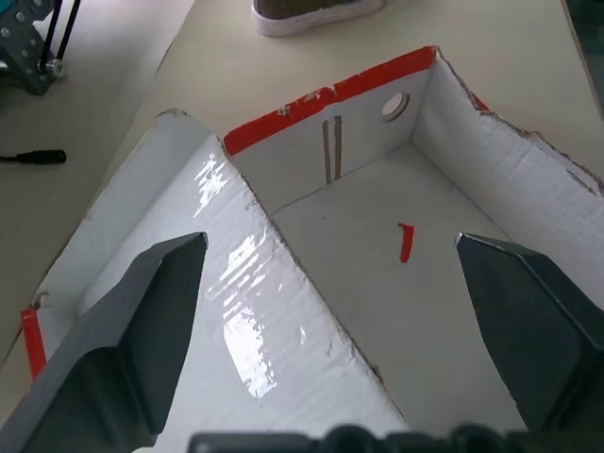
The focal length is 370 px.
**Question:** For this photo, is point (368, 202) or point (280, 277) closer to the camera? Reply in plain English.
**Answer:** Weighing point (368, 202) against point (280, 277) for camera distance, the nearer is point (280, 277).

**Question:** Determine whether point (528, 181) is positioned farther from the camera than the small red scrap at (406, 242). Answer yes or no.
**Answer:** no

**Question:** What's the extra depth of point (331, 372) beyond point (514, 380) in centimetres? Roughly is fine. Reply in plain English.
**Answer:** The extra depth of point (331, 372) over point (514, 380) is 5 cm.

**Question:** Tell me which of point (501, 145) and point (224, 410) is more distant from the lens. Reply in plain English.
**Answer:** Comparing point (501, 145) with point (224, 410), the object at greater depth is point (501, 145).

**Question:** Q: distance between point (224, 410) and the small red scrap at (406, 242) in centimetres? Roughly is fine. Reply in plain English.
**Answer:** The direct distance between point (224, 410) and the small red scrap at (406, 242) works out to 15 cm.

